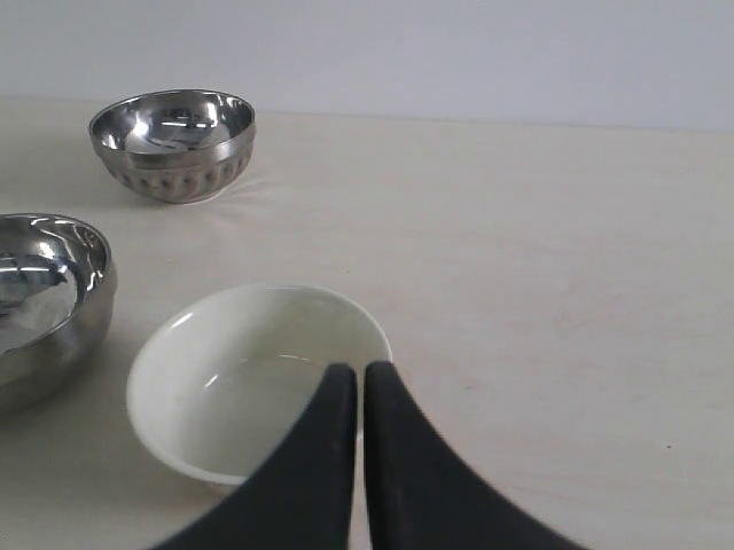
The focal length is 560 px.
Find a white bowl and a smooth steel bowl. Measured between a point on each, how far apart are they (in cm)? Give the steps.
White bowl: at (251, 376), depth ≈ 34.5 cm
Smooth steel bowl: at (40, 301), depth ≈ 35.6 cm
Gap across the image ≈ 14.1 cm
Depth gap = 35.6 - 34.5 = 1.1 cm
Total distance = √(gap across the image² + depth gap²) = √(14.1² + 1.1²) = 14.1 cm
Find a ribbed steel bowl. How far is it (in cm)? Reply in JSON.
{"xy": [174, 141], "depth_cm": 53.4}
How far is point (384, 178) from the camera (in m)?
0.554
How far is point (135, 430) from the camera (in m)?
0.262
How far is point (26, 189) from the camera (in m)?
0.524
